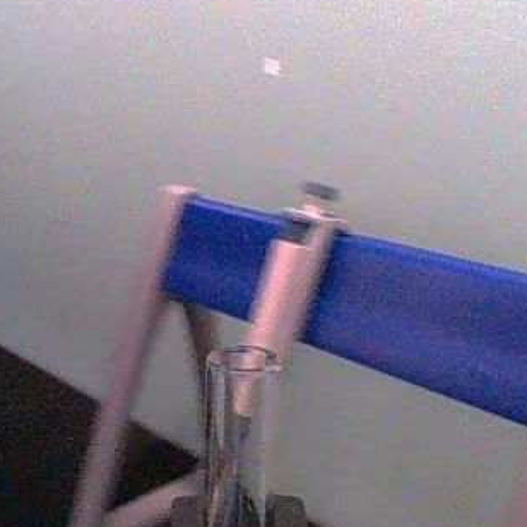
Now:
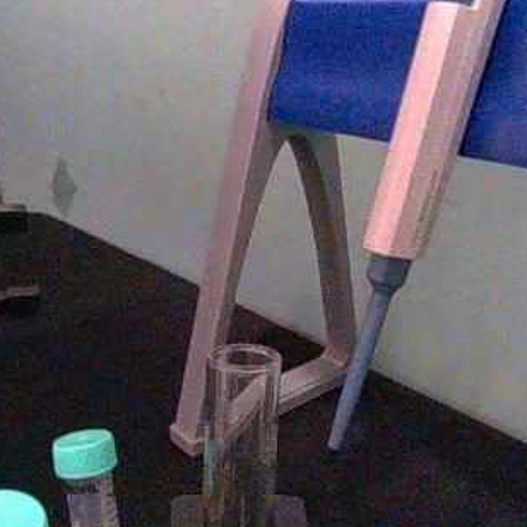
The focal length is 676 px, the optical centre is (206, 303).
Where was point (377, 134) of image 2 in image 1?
[242, 315]
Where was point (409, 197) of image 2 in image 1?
hidden
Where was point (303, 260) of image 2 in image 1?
[185, 385]
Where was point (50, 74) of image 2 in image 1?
out of view
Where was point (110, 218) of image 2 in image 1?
[12, 329]
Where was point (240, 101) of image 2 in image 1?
[138, 273]
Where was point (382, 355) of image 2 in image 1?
[248, 470]
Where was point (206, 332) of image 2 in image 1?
[102, 457]
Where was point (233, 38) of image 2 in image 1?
[134, 196]
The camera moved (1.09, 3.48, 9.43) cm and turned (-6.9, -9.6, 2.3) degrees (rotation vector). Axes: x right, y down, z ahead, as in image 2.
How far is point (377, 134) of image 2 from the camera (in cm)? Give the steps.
Same point in image 1: (242, 315)
Lens distortion: small
With the camera's turn undone = (242, 315) rotated by (6.9, 9.6, -2.3) degrees = (357, 229)
Disparity in y = 229 − 134 = 95 px
Pixels from centre = 229 − 303 = -74 px
Depth = (focal length × move down − pixels from centre × move ahead) ÷ disparity = (676 × 3.48 − (-74) × 9.43) ÷ 95 = (2352.48 − (-697.82)) ÷ 95 = 3050.3 ÷ 95 = 32.1 cm
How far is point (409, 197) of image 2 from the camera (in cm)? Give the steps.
Same point in image 1: hidden, so can't triangulate
Depth ≈ 27.3 cm
